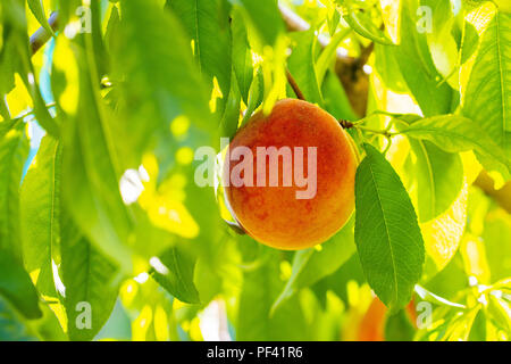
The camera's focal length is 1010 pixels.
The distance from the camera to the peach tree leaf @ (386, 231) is 50.7 cm.
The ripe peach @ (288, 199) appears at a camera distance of 51.3 cm.
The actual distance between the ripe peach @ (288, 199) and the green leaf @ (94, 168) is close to 18.2 cm.
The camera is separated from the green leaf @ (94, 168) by 34.6 cm.
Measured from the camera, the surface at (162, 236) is 32.9 cm away.
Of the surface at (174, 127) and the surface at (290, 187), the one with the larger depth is the surface at (290, 187).
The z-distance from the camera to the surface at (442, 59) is 52.2 cm.
